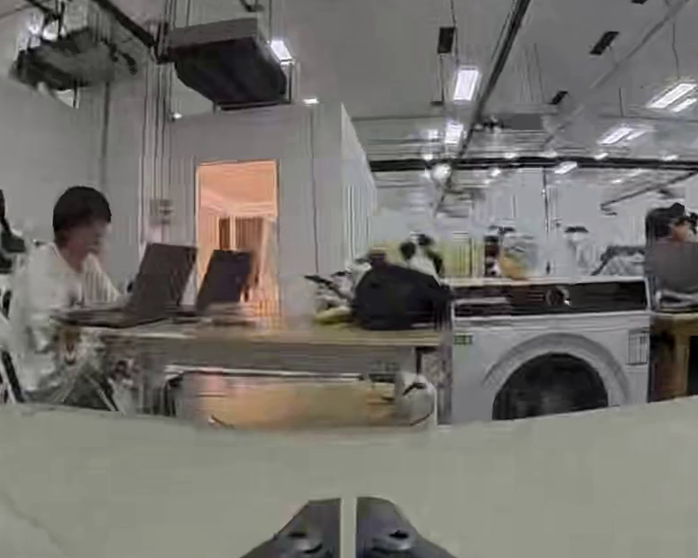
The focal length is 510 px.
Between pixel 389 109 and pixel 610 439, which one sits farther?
pixel 389 109

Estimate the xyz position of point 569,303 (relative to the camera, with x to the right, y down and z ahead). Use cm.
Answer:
(59.9, 6.6, 131.7)

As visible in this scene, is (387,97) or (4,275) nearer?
(4,275)

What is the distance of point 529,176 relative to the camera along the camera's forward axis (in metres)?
8.12

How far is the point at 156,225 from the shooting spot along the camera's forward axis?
608.7cm

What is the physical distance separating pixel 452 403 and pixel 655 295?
0.75 metres

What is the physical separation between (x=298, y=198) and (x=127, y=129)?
2311mm

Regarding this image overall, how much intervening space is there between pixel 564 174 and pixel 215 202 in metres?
5.68

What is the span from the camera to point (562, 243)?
62.81 inches

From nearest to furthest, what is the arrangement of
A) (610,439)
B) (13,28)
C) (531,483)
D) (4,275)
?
1. (531,483)
2. (610,439)
3. (4,275)
4. (13,28)

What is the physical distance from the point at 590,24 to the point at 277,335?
28.088 ft

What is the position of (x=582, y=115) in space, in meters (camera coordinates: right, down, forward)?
(4.057, -2.827, 8.077)

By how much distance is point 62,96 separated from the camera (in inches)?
220.31

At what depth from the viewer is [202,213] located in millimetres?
6597

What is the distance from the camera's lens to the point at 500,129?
810.0cm

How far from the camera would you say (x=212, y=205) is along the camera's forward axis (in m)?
6.65

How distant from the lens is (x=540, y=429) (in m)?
0.94

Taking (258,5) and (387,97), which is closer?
(258,5)

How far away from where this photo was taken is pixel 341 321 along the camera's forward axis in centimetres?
141.6

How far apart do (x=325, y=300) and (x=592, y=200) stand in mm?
7790

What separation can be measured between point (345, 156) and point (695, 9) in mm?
5385

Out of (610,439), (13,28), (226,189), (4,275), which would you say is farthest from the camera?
(226,189)

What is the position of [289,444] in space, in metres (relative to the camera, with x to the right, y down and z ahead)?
(-0.108, 0.303, 0.901)
